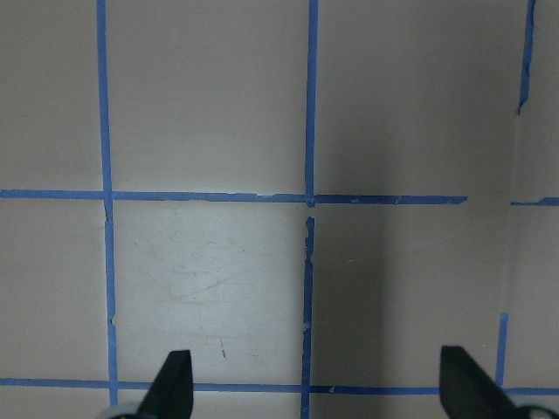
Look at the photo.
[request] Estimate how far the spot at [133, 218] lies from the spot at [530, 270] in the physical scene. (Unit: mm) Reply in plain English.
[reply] Straight-line distance, the spot at [530, 270] to the spot at [133, 218]: 481 mm.
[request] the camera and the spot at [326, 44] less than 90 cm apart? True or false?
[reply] true
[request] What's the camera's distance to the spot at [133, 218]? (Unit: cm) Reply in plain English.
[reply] The camera sees the spot at [133, 218] at a depth of 48.0 cm.
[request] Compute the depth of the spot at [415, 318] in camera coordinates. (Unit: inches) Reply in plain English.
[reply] The spot at [415, 318] is at a depth of 19.4 in.
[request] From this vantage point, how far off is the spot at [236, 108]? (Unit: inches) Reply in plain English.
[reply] The estimated depth of the spot at [236, 108] from the camera is 18.3 in.
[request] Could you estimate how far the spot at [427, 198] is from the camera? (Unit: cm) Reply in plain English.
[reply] The estimated depth of the spot at [427, 198] from the camera is 47.6 cm.
